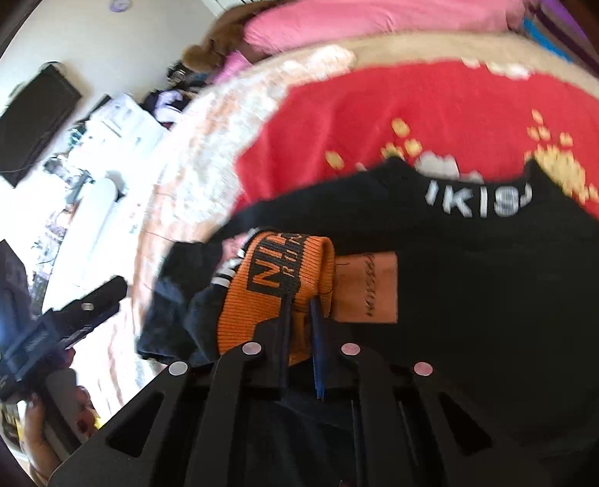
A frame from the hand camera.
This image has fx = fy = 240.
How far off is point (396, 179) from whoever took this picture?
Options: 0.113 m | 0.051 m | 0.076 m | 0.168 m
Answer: 0.168 m
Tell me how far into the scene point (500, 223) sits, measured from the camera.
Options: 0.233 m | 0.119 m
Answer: 0.119 m
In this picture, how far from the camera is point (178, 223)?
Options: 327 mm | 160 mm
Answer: 327 mm
